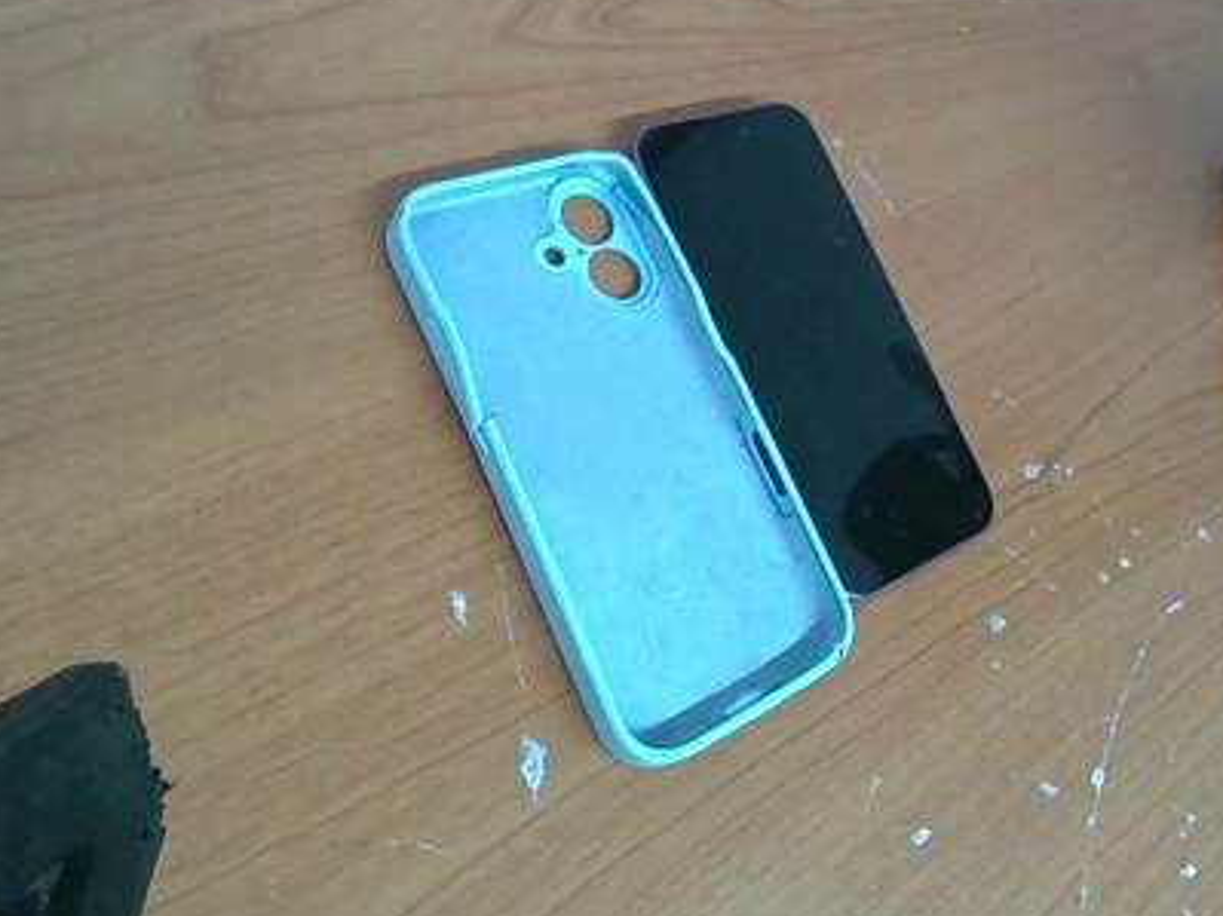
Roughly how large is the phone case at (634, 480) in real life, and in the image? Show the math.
Physical size ≈ 15.3 cm
Edge pixels: (488, 173), (749, 721)
Apparent size = sqrt((749 - 488)^2 + (721 - 173)^2) = 607 px
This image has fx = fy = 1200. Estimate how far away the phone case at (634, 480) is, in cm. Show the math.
Depth = focal length * physical size / apparent size = 1200 * 15.3 / 607 = 30.2 cm
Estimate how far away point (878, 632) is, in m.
0.328
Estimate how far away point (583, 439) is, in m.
0.302
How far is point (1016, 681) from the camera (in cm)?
34.5
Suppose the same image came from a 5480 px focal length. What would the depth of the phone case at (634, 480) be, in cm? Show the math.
Depth = focal length * physical size / apparent size = 5480 * 15.3 / 607 = 138.1 cm
